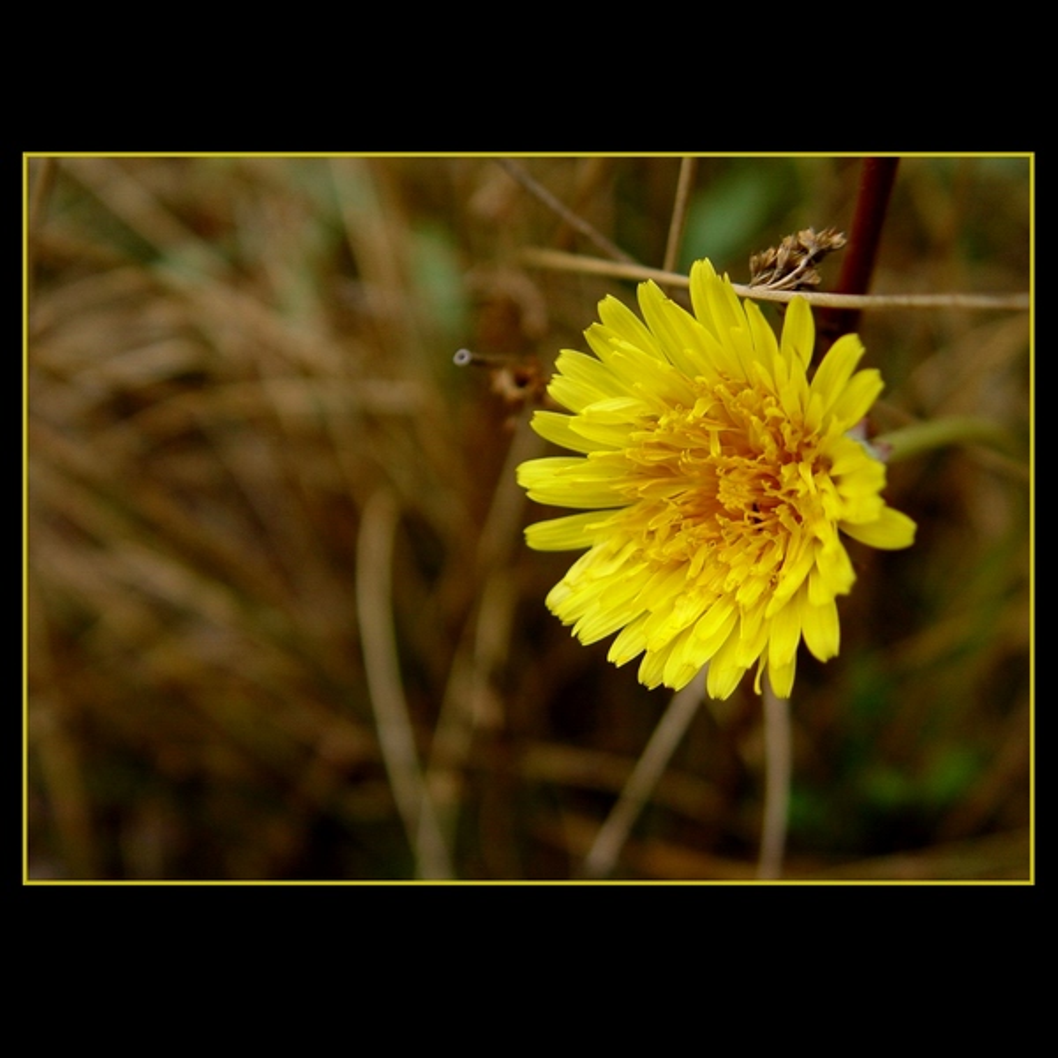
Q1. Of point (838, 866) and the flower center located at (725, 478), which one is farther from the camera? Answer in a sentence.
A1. Between the flower center located at (725, 478) and point (838, 866), the object deeper in the scene is point (838, 866).

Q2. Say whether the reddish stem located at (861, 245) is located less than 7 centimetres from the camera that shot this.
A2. no

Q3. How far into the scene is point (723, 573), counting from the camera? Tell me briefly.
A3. The z-distance from the camera to point (723, 573) is 11.5 centimetres.

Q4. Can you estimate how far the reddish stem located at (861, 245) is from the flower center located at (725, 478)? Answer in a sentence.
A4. Taking depth into account, the flower center located at (725, 478) and the reddish stem located at (861, 245) are 2.0 centimetres apart.

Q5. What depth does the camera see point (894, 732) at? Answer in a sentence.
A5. From where the picture was taken, point (894, 732) is about 17.2 centimetres away.

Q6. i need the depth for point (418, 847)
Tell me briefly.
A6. In camera coordinates, point (418, 847) has a depth of 17.4 centimetres.

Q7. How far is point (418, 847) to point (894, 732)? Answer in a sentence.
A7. The actual distance between point (418, 847) and point (894, 732) is close to 5.4 centimetres.

